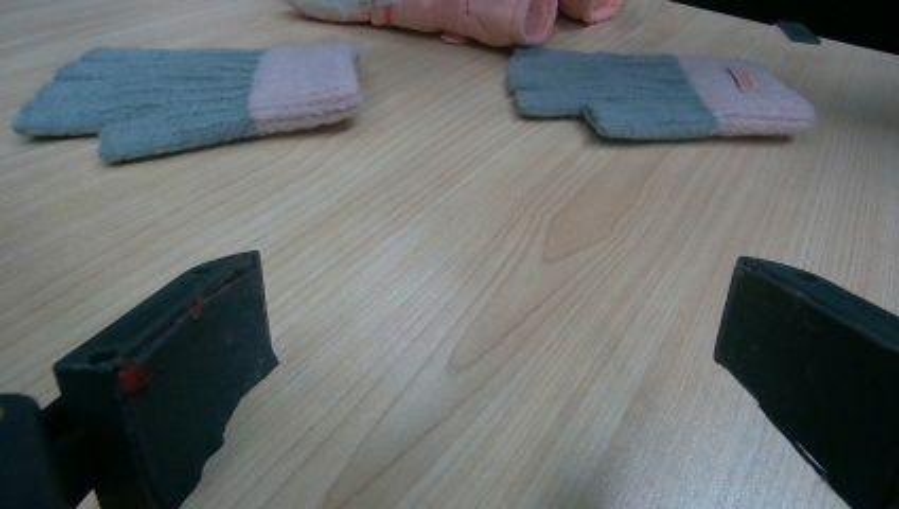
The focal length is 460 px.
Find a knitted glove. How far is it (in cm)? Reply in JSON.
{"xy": [649, 96], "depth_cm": 25.0}
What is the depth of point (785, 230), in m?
0.19
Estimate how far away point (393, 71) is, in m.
0.28
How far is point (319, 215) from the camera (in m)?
0.18
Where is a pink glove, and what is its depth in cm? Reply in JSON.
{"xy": [501, 22], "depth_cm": 28.6}
